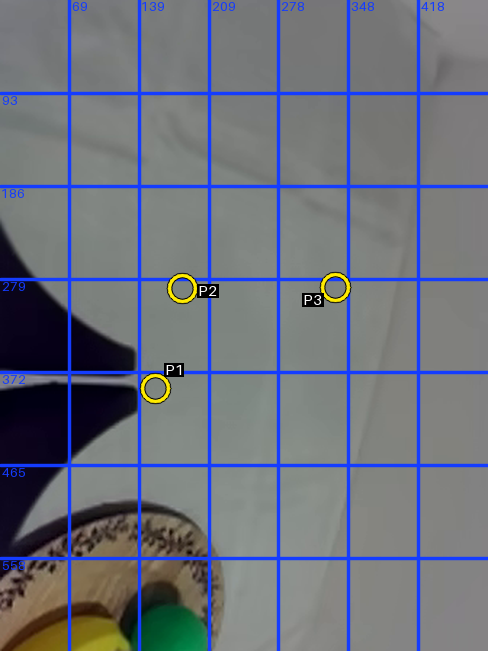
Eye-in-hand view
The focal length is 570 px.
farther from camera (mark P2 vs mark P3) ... Mark P3
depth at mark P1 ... 38.9 centimeters
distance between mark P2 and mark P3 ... 21.4 centimeters
